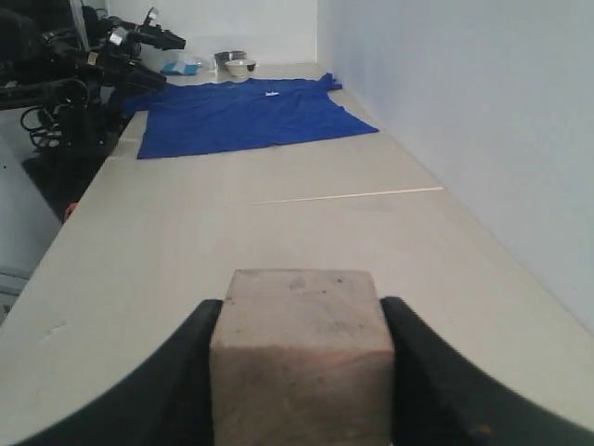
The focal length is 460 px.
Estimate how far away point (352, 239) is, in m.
0.748
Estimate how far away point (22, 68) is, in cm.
104.8
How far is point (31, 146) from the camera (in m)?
1.287
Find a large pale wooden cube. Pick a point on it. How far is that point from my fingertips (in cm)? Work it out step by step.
Where the fingertips would meet: pixel (301, 333), depth ~ 12.0 cm
Large pale wooden cube: pixel (302, 348), depth ~ 9.0 cm
Forward = object depth - fingertip depth = 9.0 - 12.0 = -3.0 cm
Right of the fingertips ~ 0.0 cm
Down from the fingertips ~ -0.6 cm
Total distance = sqrt(forward**2 + right**2 + down**2) = sqrt((-3.0)**2 + 0.0**2 + (-0.6)**2) = 3.1 cm
